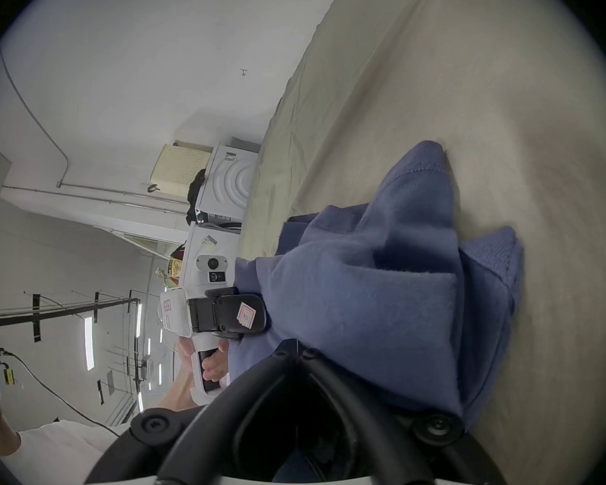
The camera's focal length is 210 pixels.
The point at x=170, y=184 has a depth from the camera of 137 centimetres.
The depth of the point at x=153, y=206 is 190 centimetres.
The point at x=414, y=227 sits 7 centimetres from the camera.
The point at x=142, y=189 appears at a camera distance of 186 centimetres.
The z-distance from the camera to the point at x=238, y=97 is 106 centimetres.
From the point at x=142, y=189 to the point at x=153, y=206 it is 28 centimetres.
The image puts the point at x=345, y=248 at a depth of 9 centimetres.
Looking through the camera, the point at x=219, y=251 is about 120 centimetres away.
